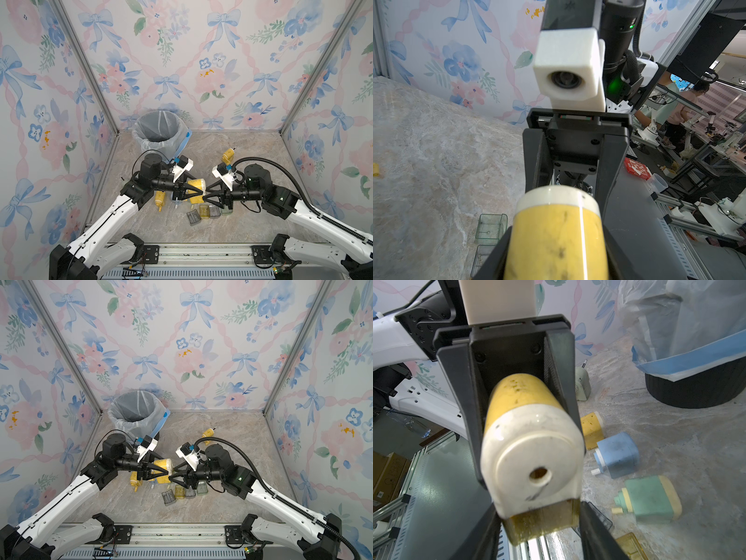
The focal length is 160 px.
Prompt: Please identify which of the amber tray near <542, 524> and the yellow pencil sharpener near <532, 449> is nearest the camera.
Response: the yellow pencil sharpener

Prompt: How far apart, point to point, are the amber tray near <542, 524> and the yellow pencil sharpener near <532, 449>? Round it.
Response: 6 centimetres

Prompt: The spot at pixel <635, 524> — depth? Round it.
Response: 31 centimetres

